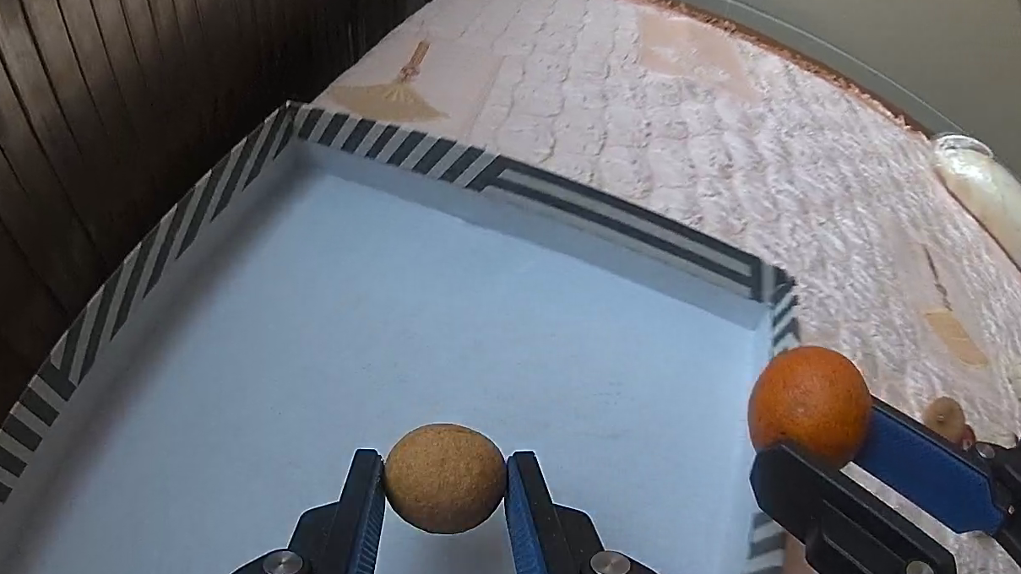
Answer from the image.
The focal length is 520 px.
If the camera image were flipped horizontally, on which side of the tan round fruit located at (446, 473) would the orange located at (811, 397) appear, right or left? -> left
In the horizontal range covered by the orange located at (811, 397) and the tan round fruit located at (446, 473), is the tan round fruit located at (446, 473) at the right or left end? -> left
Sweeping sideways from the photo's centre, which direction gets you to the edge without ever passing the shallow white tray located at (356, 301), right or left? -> right
